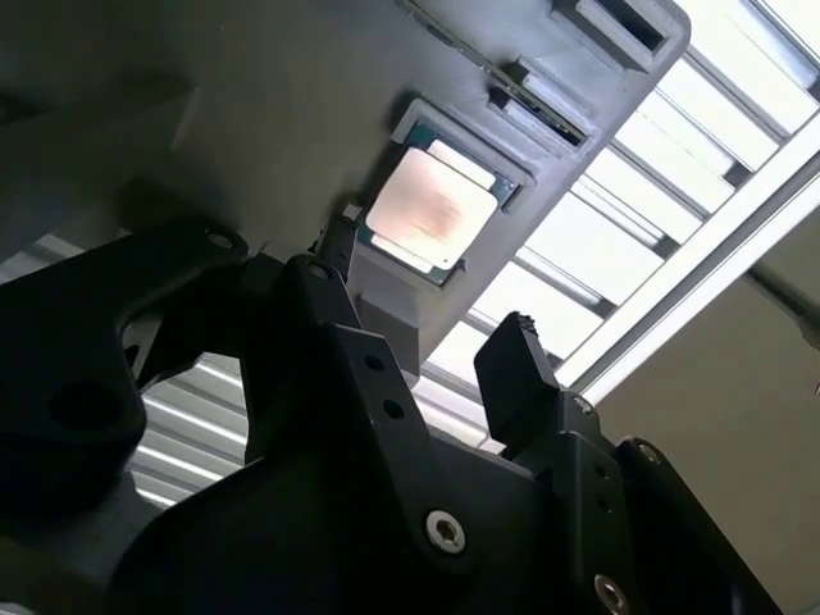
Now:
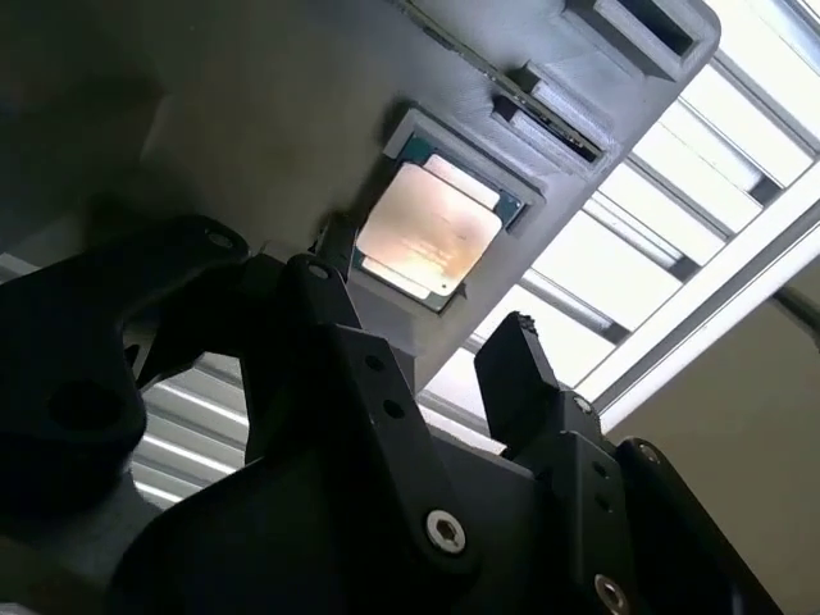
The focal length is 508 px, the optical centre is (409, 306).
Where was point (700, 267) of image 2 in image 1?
[679, 245]
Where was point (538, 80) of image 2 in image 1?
[528, 72]
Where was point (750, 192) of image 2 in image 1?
[724, 176]
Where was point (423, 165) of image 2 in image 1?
[426, 150]
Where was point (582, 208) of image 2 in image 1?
[570, 189]
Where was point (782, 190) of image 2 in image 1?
[752, 173]
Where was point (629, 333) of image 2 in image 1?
[616, 308]
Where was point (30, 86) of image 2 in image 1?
[75, 80]
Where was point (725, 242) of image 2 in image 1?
[702, 222]
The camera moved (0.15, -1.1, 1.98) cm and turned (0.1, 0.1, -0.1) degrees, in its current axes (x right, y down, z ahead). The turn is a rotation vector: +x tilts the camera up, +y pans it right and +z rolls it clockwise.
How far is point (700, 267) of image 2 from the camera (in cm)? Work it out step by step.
Match in image 1: (679, 245)
Lens distortion: small
Corrected for the turn = (679, 245) rotated by (-0.1, -0.1, 0.1) degrees = (678, 246)
Disparity in x = 678 − 700 = -22 px
Pixels from centre = 678 − 409 = 269 px
Depth = (focal length × move right − pixels from centre × move ahead) / disparity = (508 × 0.15 − 269 × 1.98) / (-22) = (76.2 − 532.62) / (-22) = -456.42 / (-22) = 20.7 cm
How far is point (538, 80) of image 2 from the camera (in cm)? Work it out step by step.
Match in image 1: (528, 72)
Lens distortion: small
Corrected for the turn = (528, 72) rotated by (-0.1, -0.1, 0.1) degrees = (527, 73)
Disparity in x = 527 − 538 = -11 px
Pixels from centre = 527 − 409 = 118 px
Depth = (focal length × move right − pixels from centre × move ahead) / disparity = (508 × 0.15 − 118 × 1.98) / (-11) = (76.2 − 233.64) / (-11) = -157.44 / (-11) = 14.3 cm
